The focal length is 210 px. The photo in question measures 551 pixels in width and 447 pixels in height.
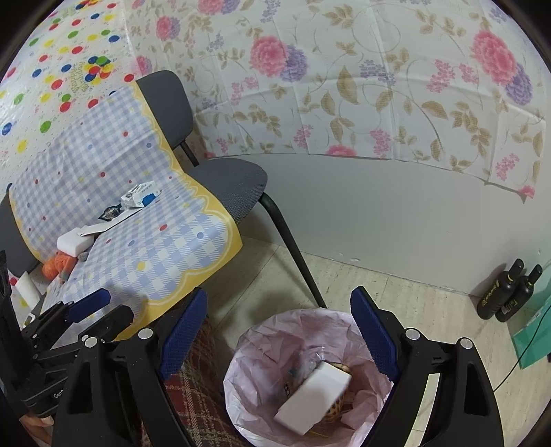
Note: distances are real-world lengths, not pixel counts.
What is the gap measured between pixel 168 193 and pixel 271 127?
0.312 meters

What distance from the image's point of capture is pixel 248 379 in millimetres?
308

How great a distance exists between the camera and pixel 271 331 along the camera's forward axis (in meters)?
0.338

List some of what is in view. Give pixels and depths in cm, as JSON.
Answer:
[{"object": "pink-lined trash bin", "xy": [303, 375], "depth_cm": 39.5}, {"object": "white foam block", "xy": [313, 395], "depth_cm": 33.1}, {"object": "small carton", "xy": [141, 196], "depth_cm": 42.5}, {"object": "checkered cloth", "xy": [155, 254], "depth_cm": 26.5}, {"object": "dark wrapper", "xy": [110, 213], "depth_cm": 44.4}]

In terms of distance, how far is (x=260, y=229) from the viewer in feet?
2.912

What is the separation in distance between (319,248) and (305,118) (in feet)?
1.512

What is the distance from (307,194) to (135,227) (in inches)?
18.29

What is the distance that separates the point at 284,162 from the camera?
577 mm

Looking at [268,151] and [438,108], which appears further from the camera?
[268,151]

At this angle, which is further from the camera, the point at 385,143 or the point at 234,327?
the point at 234,327

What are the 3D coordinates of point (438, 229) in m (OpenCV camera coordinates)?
(0.410, -0.013, 0.429)

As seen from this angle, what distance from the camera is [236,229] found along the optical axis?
0.304m

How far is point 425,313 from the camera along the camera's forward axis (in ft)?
1.660

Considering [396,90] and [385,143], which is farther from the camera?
[385,143]

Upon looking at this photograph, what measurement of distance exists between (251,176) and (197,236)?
0.141 metres

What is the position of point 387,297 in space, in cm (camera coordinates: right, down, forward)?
(35.1, 20.2, 59.3)

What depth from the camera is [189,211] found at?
0.318m

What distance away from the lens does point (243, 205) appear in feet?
1.021
